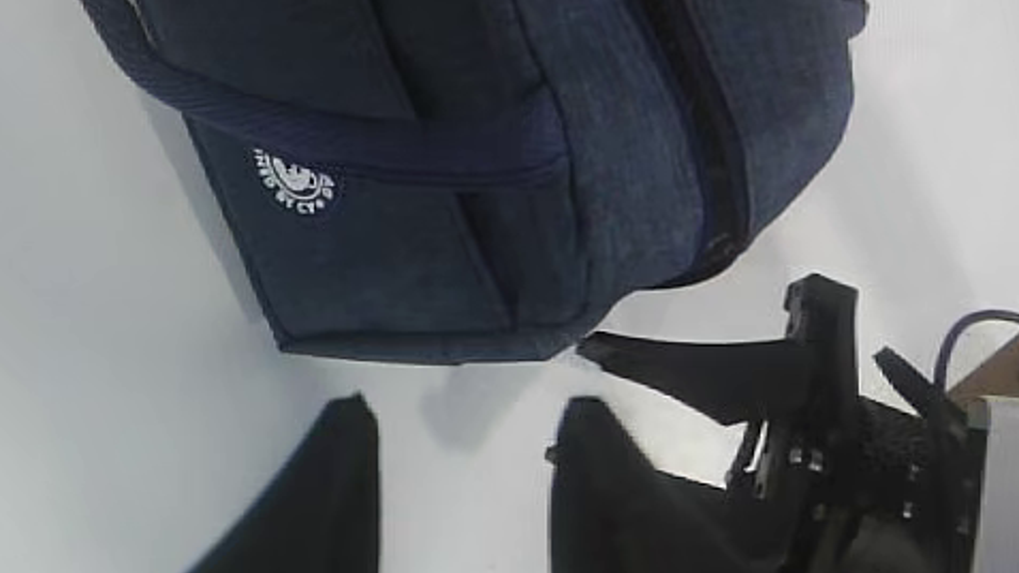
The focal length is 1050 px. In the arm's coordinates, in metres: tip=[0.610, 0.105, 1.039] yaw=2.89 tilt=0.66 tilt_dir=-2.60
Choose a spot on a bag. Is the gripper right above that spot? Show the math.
Bag: pixel (449, 18)
Spot straight below the gripper: (76, 357)
Error right in the image: about 0.049 m
Error up in the image: about 0.085 m
Image right, in the arm's axes = (cos(yaw), sin(yaw)) = (cos(2.89), sin(2.89)) = (-0.969, 0.249)
Image up, in the arm's axes = (-sin(yaw), cos(yaw)) = (-0.249, -0.969)
Move = error right * image right + error up * image up = 0.049 * (-0.969, 0.249) + 0.085 * (-0.249, -0.969) = (-0.069, -0.070) m
Target = tip + move = (0.610, 0.105) + (-0.069, -0.070) = (0.541, 0.035) m
Distance to move = sqrt((-0.069)^2 + (-0.070)^2) = 0.098 m
Lined up (within 0.02 m)? 0.098 >= 0.02, so no
